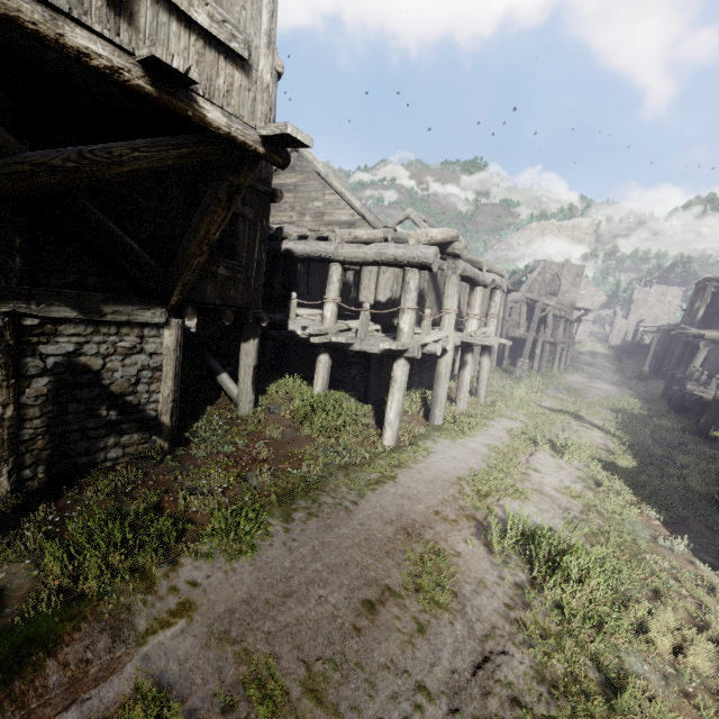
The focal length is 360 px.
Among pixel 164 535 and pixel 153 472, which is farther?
pixel 153 472

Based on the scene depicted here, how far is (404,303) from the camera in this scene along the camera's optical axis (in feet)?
28.5

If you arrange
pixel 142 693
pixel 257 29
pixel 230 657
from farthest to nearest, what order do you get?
pixel 257 29
pixel 230 657
pixel 142 693

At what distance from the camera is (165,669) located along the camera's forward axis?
3293 millimetres

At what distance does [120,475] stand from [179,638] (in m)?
3.57

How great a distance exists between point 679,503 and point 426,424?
615 cm

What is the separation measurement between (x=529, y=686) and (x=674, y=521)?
20.7ft

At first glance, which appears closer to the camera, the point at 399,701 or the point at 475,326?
the point at 399,701

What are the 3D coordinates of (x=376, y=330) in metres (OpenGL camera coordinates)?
(0.54, 0.88, -11.10)

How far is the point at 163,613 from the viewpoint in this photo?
12.5 ft

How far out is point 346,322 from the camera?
10.6m

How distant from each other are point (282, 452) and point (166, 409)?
2461mm

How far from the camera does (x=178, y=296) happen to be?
6.41 metres

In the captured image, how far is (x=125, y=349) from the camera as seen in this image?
620 cm

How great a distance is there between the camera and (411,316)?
8688 millimetres

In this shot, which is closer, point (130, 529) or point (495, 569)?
point (130, 529)

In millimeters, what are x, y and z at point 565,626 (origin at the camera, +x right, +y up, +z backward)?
(2509, -3247, -4375)

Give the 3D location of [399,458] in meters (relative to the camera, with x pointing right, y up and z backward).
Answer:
(0.88, -2.19, -7.93)

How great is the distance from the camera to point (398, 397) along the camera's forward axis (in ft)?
28.8

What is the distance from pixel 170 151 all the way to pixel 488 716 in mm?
6971

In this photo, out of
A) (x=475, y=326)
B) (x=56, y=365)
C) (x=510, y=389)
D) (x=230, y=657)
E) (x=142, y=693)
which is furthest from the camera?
(x=510, y=389)

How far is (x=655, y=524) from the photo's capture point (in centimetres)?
738

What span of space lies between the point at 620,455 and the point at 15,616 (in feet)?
43.0
